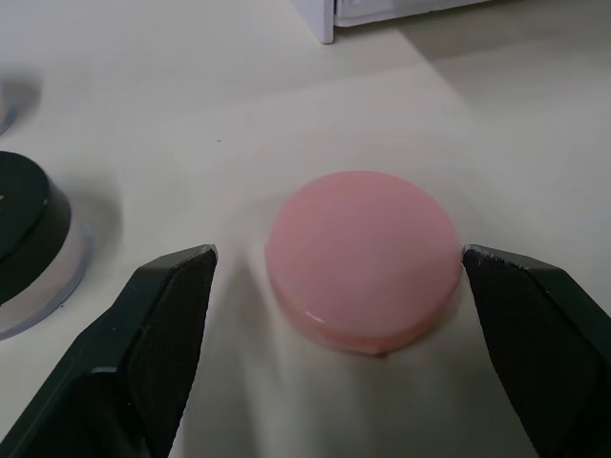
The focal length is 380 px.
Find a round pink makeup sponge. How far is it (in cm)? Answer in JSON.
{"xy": [364, 248], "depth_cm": 9.6}
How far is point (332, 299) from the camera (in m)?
0.090
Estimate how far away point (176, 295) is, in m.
0.073
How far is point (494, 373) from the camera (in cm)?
9.1
